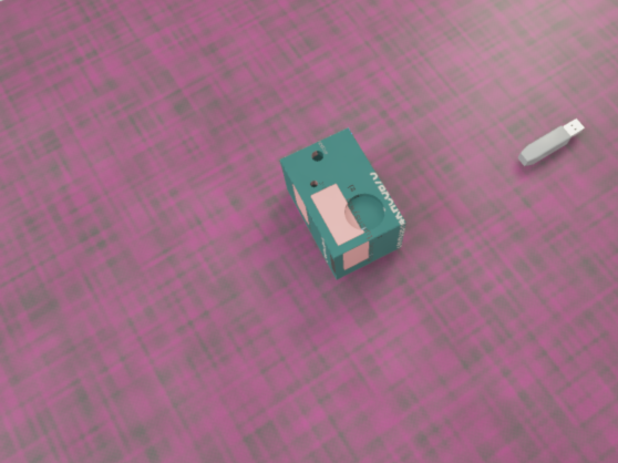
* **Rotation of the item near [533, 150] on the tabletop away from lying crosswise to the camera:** 31°
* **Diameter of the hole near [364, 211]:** 0.9 inches
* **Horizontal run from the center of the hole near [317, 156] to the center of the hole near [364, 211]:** 1.8 inches
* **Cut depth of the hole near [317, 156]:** 0.2 inches
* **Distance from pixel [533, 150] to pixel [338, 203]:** 5.4 inches
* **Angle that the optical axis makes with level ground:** 68°
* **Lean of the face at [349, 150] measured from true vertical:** 90°
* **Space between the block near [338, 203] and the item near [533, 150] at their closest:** 3.8 inches
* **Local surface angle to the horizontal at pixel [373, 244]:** 89°
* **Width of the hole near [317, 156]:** 0.3 inches
